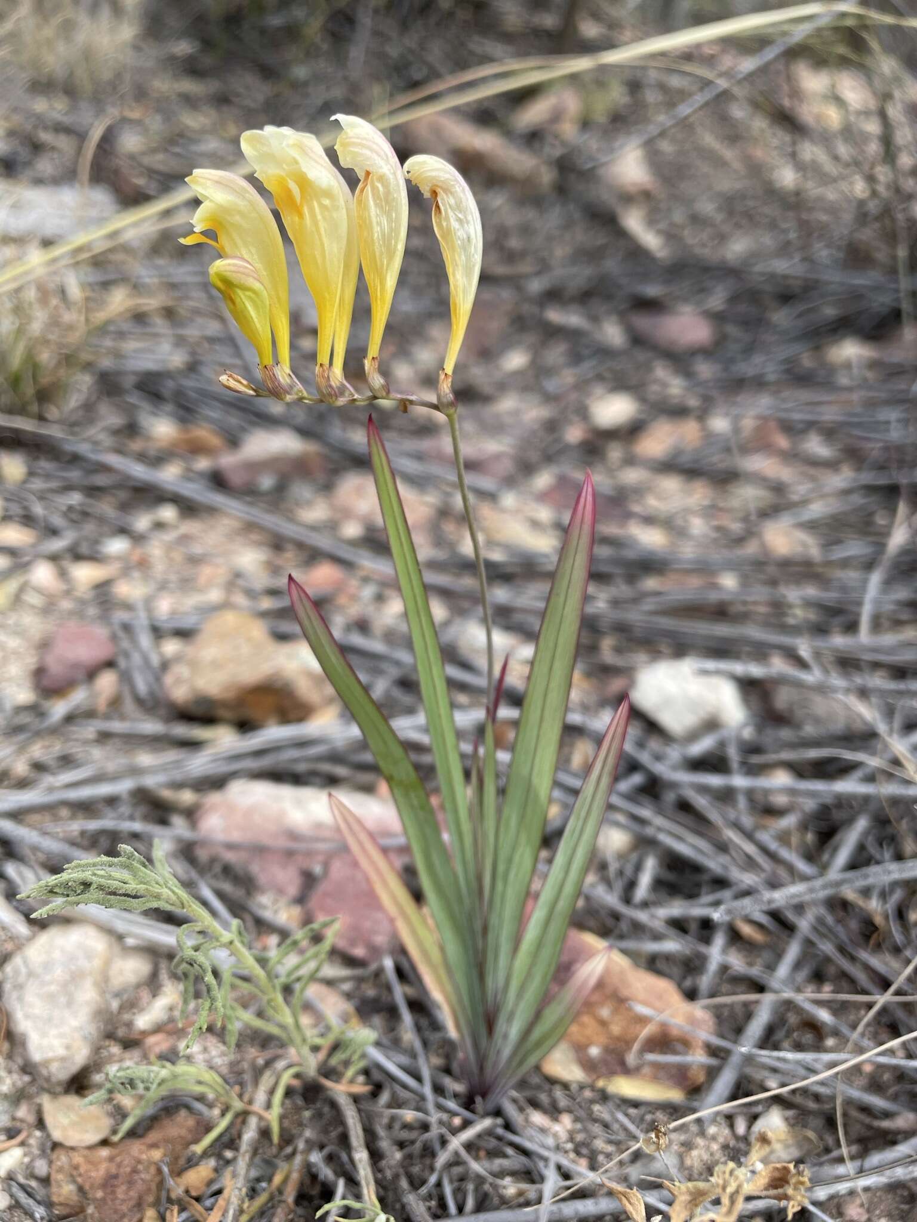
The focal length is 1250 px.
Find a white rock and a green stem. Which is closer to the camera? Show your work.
White rock: pixel (686, 698), depth ≈ 31.9 cm
Green stem: pixel (474, 546), depth ≈ 17.9 cm
Compare the depths: 17.9 < 31.9
Closer: green stem
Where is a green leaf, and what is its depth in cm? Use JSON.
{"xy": [537, 741], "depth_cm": 21.1}
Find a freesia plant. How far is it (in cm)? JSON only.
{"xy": [477, 804], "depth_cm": 21.3}
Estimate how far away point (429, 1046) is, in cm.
24.0
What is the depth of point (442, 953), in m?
0.226
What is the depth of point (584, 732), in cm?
31.5
